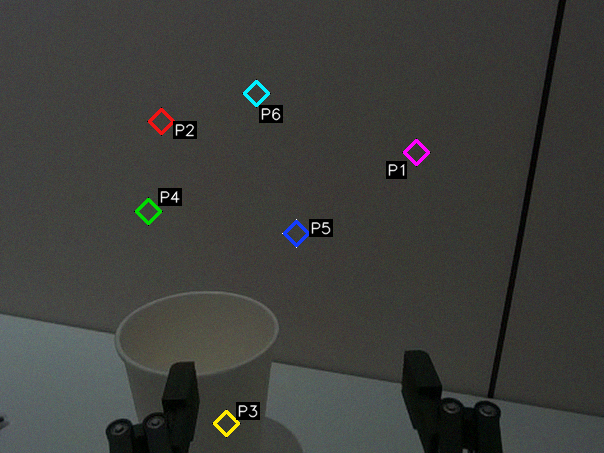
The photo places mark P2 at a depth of 388 millimetres.
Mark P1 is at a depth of 346 millimetres.
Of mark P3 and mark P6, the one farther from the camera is mark P6.
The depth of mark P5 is 392 millimetres.
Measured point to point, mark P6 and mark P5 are 110 millimetres apart.
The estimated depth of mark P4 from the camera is 421 millimetres.
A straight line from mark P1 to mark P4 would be 224 millimetres long.
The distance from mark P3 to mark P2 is 234 millimetres.
